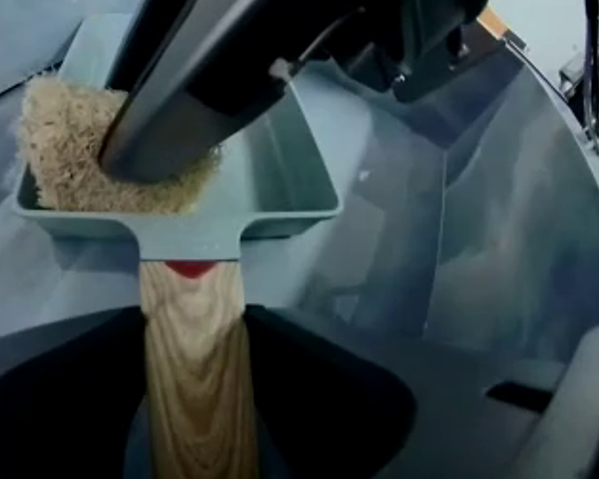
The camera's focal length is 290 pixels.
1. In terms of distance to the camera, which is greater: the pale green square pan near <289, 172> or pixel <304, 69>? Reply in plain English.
Pixel <304, 69> is farther.
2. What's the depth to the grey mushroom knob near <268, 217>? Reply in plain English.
I don't see the grey mushroom knob anywhere in the frame.
